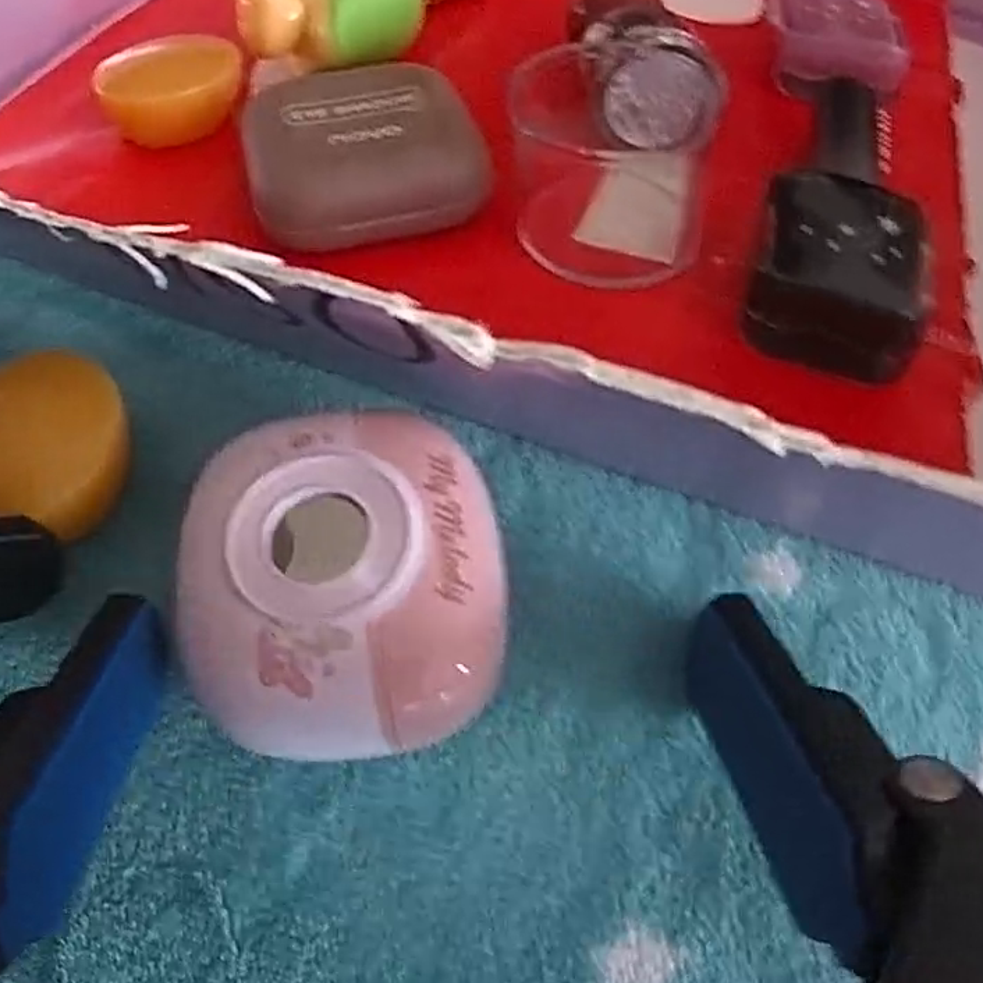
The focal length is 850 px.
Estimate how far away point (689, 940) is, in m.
0.09
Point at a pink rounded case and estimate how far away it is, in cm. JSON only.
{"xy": [361, 645], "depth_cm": 10.0}
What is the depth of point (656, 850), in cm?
10.0
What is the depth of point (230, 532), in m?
0.11
